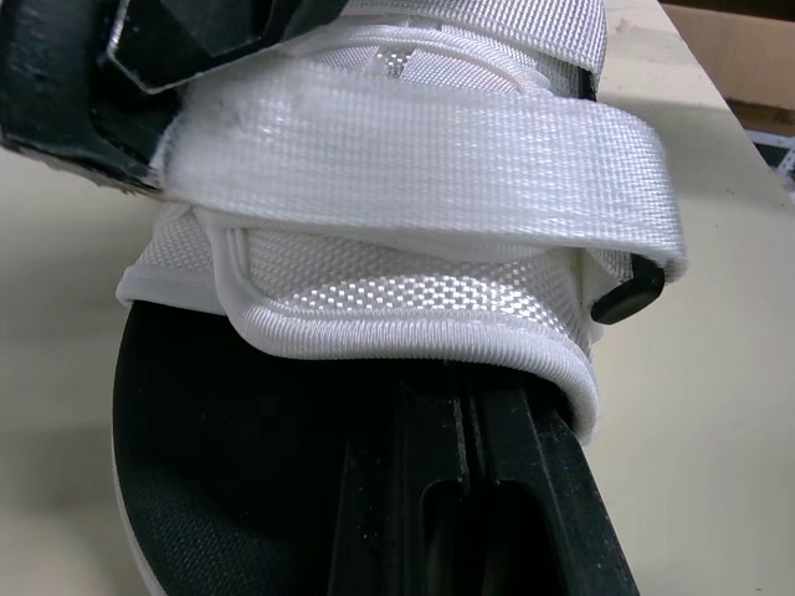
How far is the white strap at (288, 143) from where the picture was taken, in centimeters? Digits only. 6.4
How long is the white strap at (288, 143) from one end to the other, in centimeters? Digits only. 6.9
